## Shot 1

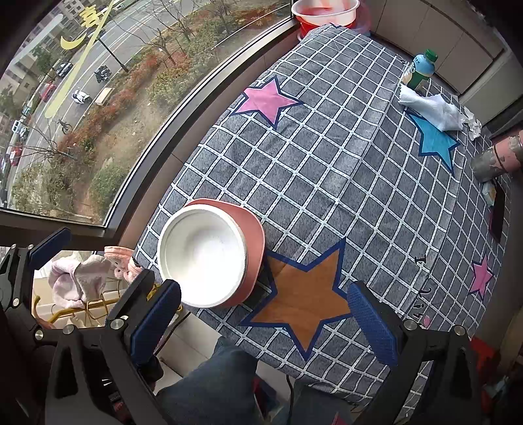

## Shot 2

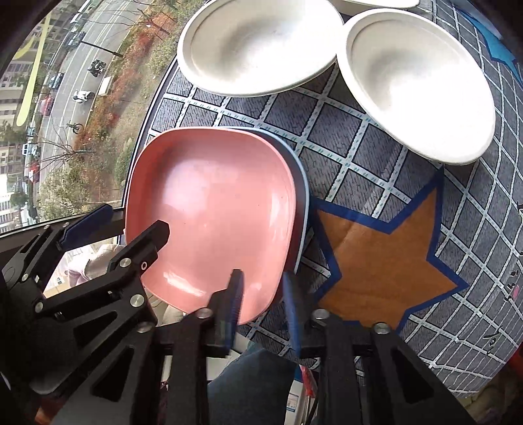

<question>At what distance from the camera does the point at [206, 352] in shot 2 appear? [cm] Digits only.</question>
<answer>6.1</answer>
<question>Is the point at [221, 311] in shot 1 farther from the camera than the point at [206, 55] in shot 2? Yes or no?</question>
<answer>yes</answer>
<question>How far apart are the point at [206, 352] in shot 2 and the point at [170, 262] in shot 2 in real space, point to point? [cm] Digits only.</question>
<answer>13.4</answer>
